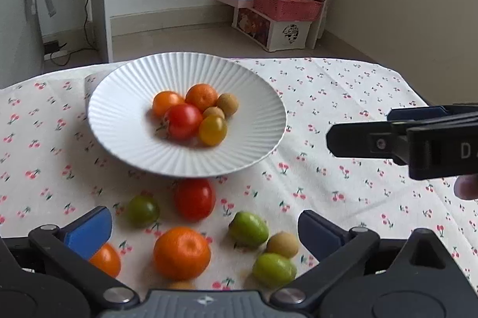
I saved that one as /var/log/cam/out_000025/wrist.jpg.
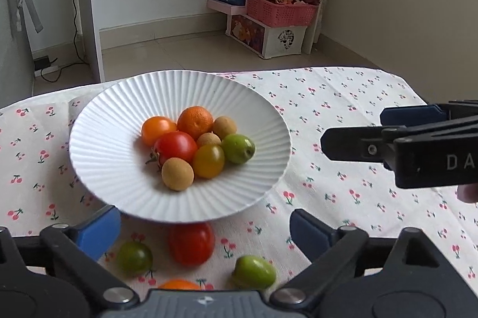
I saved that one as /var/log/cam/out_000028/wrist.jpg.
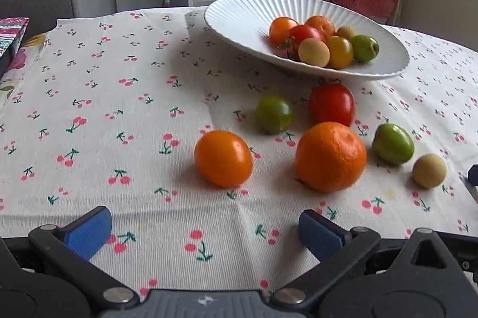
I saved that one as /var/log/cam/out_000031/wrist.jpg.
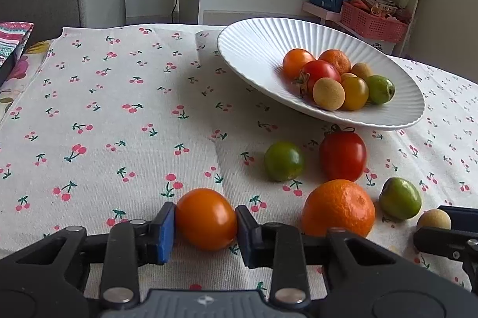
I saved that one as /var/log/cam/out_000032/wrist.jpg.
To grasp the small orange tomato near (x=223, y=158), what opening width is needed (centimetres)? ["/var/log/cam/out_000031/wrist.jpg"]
The small orange tomato near (x=223, y=158): about 3.5 cm.
